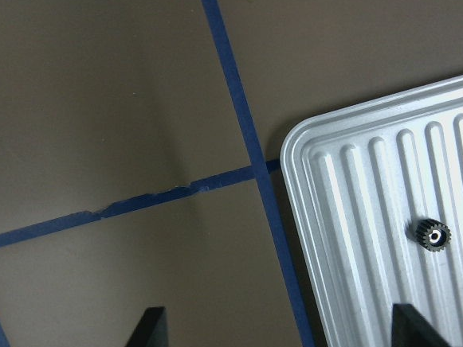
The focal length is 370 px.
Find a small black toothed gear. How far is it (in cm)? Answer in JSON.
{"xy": [433, 232], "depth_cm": 26.4}
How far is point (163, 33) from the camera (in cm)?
25.4
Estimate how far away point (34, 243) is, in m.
0.284
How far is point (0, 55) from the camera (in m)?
0.258
